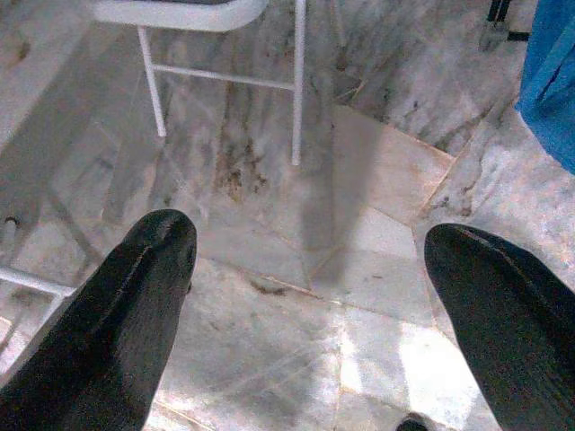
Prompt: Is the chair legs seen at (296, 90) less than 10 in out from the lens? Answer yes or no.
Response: no

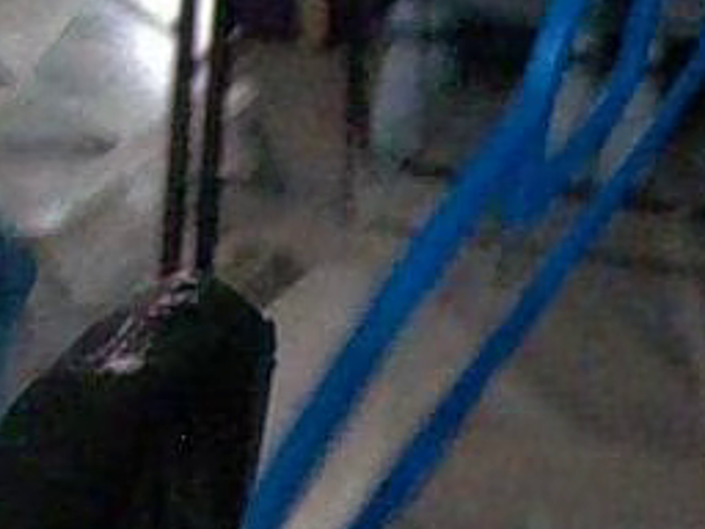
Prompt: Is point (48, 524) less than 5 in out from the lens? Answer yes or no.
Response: yes

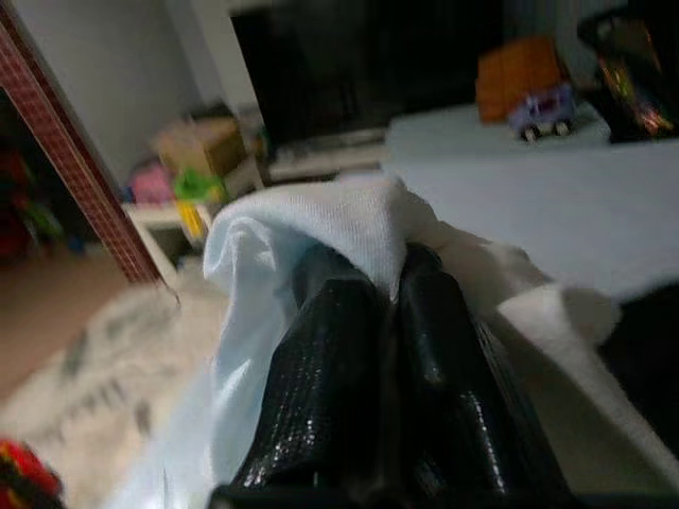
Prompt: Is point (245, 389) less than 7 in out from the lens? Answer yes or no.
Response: yes

